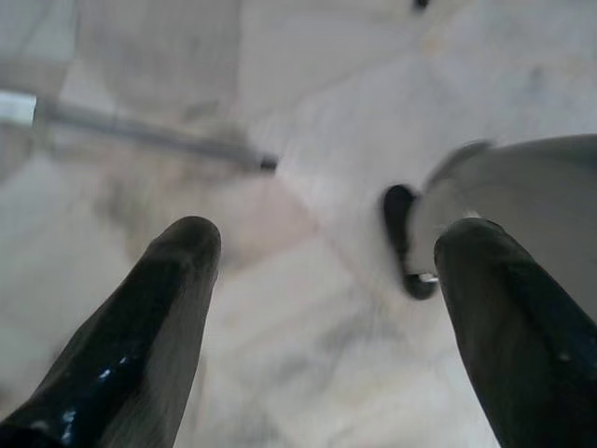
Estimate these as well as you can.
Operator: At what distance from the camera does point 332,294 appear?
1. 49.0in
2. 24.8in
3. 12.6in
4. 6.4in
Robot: 2.
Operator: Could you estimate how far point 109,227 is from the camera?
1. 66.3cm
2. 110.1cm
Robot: 1.
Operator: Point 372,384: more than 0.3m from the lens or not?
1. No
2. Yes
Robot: 2.
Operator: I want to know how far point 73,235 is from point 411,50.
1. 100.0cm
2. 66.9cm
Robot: 2.
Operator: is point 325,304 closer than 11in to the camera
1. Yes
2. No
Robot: 2.
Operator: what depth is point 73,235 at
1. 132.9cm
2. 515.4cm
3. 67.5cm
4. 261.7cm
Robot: 3.
